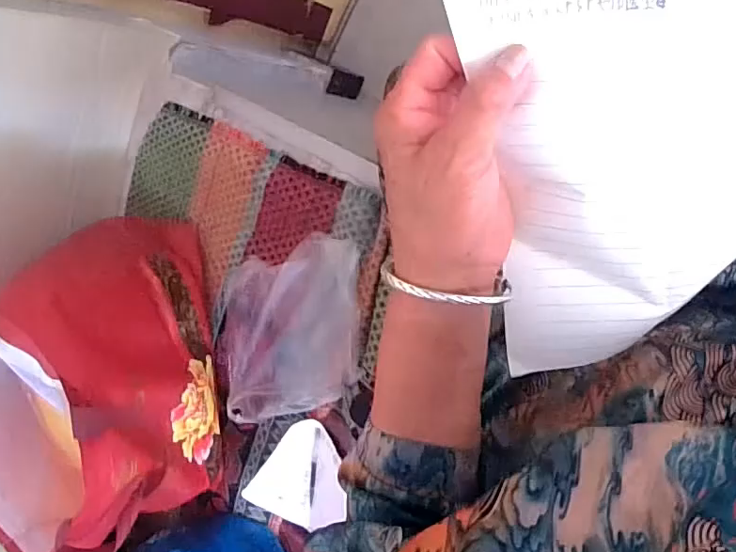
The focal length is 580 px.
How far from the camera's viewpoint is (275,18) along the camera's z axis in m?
0.99

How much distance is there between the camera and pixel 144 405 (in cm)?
53.0

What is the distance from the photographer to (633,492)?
22.7 centimetres

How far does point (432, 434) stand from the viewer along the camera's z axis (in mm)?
300

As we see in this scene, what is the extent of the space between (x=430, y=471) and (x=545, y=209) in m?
0.15

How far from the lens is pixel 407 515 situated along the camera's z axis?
0.31 metres

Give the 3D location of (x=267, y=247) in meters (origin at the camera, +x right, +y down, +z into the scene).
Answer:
(-0.115, -0.032, 0.647)

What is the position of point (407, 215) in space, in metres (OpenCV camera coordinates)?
(0.017, -0.026, 0.247)

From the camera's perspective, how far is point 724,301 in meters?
0.39

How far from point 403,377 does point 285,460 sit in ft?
1.36

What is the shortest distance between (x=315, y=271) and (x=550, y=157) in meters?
0.35

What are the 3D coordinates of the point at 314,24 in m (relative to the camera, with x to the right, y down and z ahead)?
(-0.135, -0.502, 1.102)

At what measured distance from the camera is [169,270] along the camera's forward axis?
2.036 feet

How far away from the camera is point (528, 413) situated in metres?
0.35

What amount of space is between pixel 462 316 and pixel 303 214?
0.38 meters

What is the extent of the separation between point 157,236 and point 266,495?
321 mm

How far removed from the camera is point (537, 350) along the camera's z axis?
0.32 m

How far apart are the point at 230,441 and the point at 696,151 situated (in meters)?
0.64
